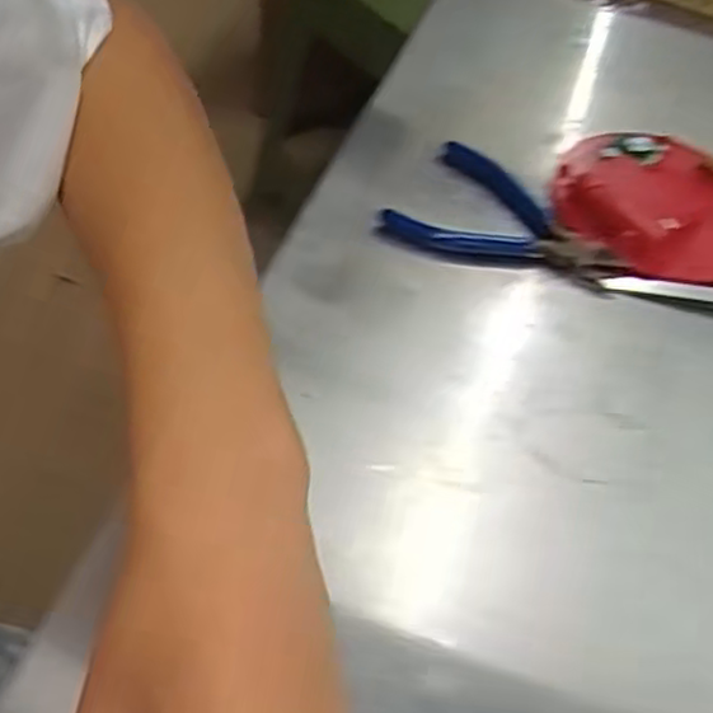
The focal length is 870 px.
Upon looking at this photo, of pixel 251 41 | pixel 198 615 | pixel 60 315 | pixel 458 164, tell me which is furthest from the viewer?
pixel 251 41

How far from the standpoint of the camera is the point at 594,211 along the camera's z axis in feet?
1.546

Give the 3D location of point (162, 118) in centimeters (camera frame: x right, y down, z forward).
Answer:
(-7.2, -8.8, 31.7)

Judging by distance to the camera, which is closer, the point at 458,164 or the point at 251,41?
the point at 458,164

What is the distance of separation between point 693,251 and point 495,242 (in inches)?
4.09

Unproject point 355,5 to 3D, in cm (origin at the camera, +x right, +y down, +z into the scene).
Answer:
(-0.2, -44.5, 109.9)

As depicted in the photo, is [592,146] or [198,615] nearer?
[198,615]

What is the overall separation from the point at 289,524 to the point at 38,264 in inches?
27.22

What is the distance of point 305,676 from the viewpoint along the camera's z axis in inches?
9.30

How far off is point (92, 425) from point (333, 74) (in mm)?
612

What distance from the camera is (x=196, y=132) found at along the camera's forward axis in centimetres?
32.5

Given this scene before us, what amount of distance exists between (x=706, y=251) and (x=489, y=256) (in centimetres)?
11.4

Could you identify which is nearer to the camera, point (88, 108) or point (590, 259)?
point (88, 108)

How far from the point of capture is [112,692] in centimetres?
23.3

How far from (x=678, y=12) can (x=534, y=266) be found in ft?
0.970

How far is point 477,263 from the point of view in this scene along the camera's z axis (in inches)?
18.24

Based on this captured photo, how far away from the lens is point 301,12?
3.939 feet

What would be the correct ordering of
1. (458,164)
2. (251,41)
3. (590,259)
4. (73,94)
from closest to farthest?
(73,94) < (590,259) < (458,164) < (251,41)

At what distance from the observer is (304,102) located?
4.305ft

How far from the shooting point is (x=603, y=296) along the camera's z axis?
1.483 ft

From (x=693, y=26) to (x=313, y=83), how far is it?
731 mm

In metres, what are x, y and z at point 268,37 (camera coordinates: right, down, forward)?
(-0.133, -0.481, 1.300)

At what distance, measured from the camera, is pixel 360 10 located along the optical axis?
1102 millimetres
